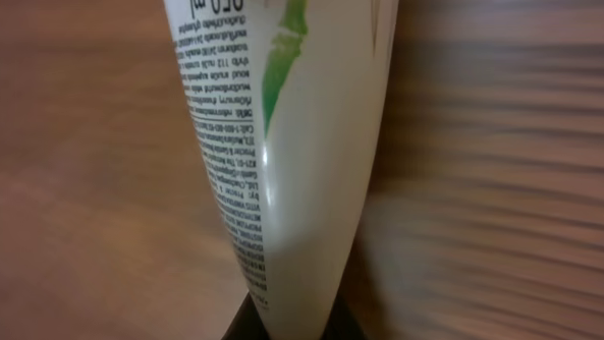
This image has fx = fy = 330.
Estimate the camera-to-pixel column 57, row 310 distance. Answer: 17 centimetres.
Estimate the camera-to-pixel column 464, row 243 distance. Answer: 11 centimetres.
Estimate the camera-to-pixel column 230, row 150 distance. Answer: 6 centimetres.
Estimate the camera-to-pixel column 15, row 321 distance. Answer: 18 centimetres.
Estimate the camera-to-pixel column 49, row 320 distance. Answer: 17 centimetres.
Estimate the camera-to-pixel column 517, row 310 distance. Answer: 11 centimetres.
